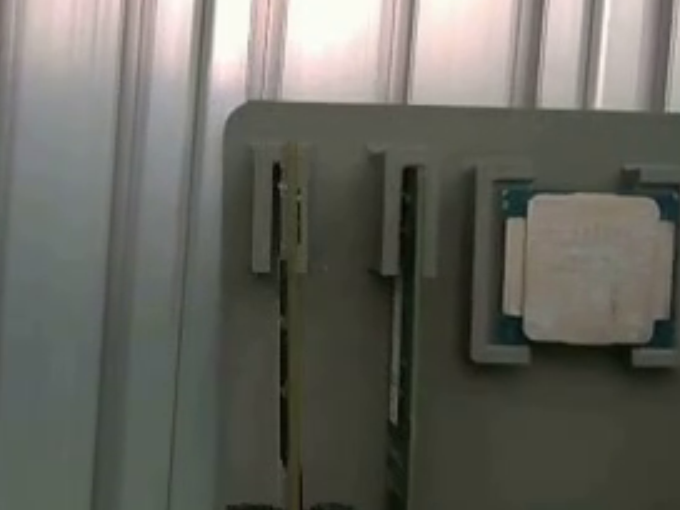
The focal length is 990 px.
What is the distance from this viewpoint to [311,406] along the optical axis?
29.7cm

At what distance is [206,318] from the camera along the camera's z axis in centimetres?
30.2

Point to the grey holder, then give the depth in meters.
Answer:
(573,473), 0.306 meters

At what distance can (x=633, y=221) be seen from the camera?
291mm

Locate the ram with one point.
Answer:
(291, 373)

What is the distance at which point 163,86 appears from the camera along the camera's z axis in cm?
29.8

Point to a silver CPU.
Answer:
(591, 266)

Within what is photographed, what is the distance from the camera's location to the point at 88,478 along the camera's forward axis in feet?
0.988

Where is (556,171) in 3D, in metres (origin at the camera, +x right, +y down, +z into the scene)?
(0.064, -0.025, 0.300)

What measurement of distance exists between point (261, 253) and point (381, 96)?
0.066 meters

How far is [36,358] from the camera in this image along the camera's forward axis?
298 millimetres

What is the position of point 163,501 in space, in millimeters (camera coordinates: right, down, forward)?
(-55, 76, 304)

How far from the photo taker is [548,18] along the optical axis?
30.8 centimetres

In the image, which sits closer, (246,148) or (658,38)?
(246,148)

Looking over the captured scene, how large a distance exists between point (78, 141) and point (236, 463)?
0.358 ft

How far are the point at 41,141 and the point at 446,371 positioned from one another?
14.1 cm

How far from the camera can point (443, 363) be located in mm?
299

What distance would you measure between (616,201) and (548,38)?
0.184 ft
